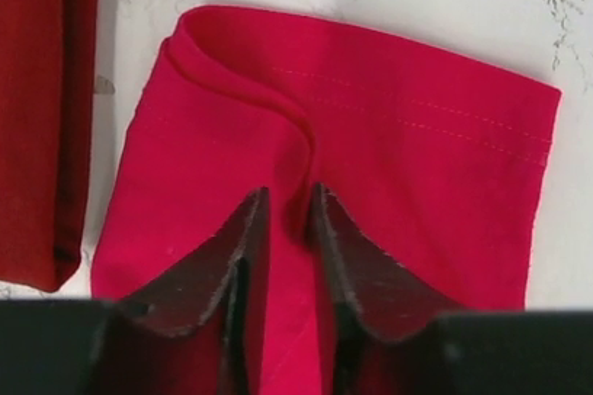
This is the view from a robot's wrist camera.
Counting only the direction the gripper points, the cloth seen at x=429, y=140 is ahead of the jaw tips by 1.8 cm.
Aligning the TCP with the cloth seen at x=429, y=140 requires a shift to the right.
